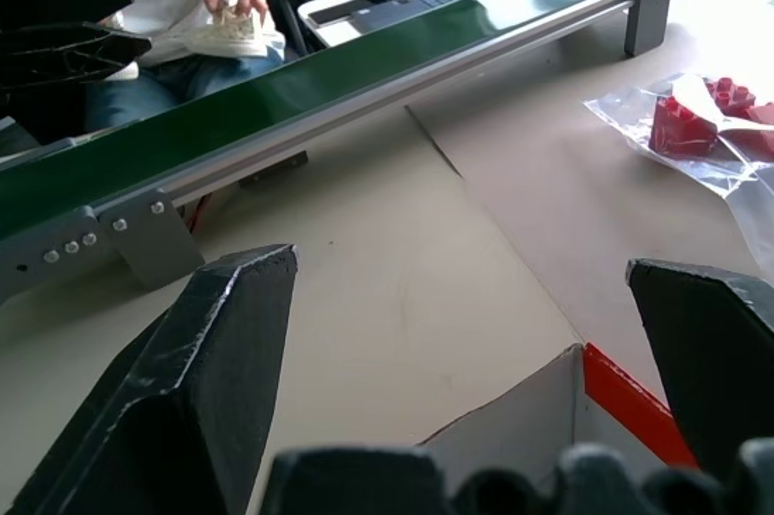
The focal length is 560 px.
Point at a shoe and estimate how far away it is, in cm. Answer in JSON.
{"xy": [232, 44], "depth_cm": 86.0}
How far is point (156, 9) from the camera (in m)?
0.89
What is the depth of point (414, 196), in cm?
39.5
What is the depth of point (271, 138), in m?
0.37
